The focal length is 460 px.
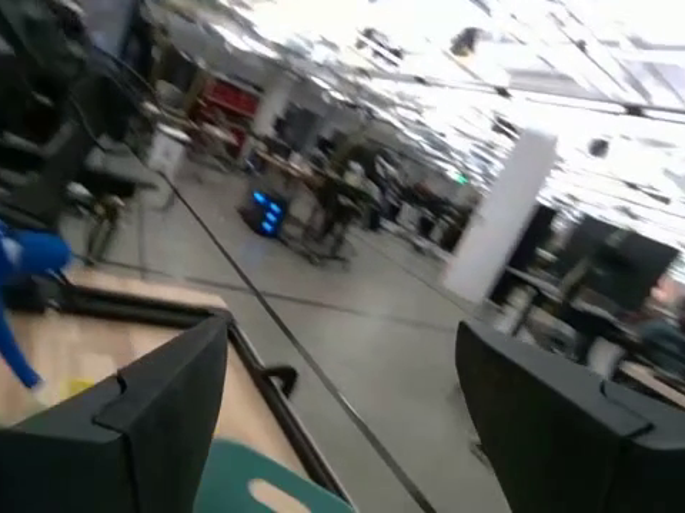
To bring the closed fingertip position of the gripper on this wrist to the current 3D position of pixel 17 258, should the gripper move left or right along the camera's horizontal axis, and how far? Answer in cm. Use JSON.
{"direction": "left", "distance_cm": 13.6}

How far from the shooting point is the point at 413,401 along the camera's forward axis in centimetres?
318.0

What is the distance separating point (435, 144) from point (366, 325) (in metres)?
2.964

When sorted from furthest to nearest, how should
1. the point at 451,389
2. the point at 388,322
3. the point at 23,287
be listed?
the point at 388,322 → the point at 451,389 → the point at 23,287

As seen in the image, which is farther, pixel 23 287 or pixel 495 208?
pixel 495 208

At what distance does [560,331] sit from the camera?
3.582 m

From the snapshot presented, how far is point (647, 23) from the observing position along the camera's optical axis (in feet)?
14.042

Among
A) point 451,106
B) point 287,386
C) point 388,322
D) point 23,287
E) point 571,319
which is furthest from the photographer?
point 451,106

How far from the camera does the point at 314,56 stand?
565.7 cm

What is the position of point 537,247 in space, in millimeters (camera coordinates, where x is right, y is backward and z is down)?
(2281, -5701, -108)

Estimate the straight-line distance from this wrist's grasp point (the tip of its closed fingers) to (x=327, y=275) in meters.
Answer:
5.031

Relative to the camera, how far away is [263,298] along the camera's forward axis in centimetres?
367.1

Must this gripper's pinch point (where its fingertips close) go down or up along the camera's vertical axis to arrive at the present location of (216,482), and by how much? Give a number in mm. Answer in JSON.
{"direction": "down", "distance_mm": 187}

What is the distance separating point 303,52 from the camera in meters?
5.609

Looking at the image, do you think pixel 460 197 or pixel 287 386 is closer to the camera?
pixel 287 386

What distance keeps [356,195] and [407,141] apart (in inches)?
45.77

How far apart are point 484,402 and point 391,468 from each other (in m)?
2.468

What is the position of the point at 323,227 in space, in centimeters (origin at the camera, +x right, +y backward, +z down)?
(-24.4, -563.3, -35.2)

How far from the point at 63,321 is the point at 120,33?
59.7 centimetres

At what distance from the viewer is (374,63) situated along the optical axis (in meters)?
5.775

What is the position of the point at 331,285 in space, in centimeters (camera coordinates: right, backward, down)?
(-12.1, -484.3, 30.4)

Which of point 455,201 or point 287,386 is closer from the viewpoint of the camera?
point 287,386

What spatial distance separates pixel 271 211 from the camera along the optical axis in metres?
5.496

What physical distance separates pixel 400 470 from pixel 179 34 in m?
5.120

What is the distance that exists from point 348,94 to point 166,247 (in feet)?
10.785

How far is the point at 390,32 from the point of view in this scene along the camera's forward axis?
5.654 metres

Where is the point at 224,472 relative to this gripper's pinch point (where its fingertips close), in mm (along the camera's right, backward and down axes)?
(-108, -305, 179)
